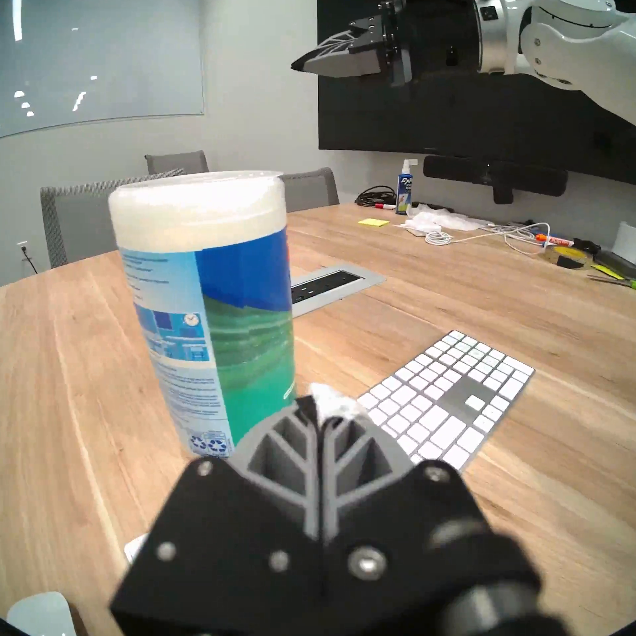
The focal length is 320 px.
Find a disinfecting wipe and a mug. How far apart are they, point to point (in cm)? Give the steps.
Disinfecting wipe: pixel (201, 238), depth ~ 16.0 cm
Mug: pixel (629, 238), depth ~ 71.2 cm
Offset across the image ~ 88.7 cm
Depth offset = 71.2 - 16.0 = 55.2 cm
Straight-line distance = sqrt(offset across the image**2 + depth offset**2) = sqrt(88.7**2 + 55.2**2) = 104.5 cm
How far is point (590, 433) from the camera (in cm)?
27.4
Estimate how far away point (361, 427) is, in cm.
9.9
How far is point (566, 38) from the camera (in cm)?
18.3
